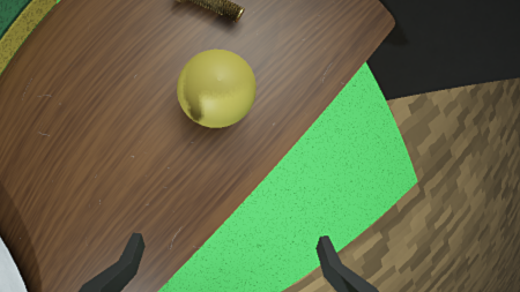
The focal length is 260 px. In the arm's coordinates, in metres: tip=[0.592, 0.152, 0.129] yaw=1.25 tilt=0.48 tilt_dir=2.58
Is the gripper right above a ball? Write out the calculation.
Ball: pixel (216, 88)
Spot straight below the gripper: (218, 205)
Error right in the image: about -0.006 m
Error up in the image: about 0.085 m
Image right, in the arm's axes = (cos(yaw), sin(yaw)) = (cos(1.25), sin(1.25)) = (0.315, 0.949)
Image up, in the arm's axes = (-sin(yaw), cos(yaw)) = (-0.949, 0.315)
Move = error right * image right + error up * image up = -0.006 * (0.315, 0.949) + 0.085 * (-0.949, 0.315) = (-0.083, 0.021) m
Goal = tip + move = (0.592, 0.152) + (-0.083, 0.021) = (0.509, 0.173) m
Length of the move = sqrt((-0.083)^2 + 0.021^2) = 0.086 m
Lined up (within 0.02 m)? 0.086 >= 0.02, so no
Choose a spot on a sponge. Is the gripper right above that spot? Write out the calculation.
Sponge: pixel (0, 24)
Spot straight below the gripper: (218, 205)
Error right in the image: about -0.208 m
Error up in the image: about 0.165 m
Image right, in the arm's axes = (cos(yaw), sin(yaw)) = (cos(1.25), sin(1.25)) = (0.315, 0.949)
Image up, in the arm's axes = (-sin(yaw), cos(yaw)) = (-0.949, 0.315)
Move = error right * image right + error up * image up = -0.208 * (0.315, 0.949) + 0.165 * (-0.949, 0.315) = (-0.222, -0.145) m
Goal = tip + move = (0.592, 0.152) + (-0.222, -0.145) = (0.370, 0.007) m
Length of the move = sqrt((-0.222)^2 + (-0.145)^2) = 0.265 m
Lined up (within 0.02 m)? 0.265 >= 0.02, so no
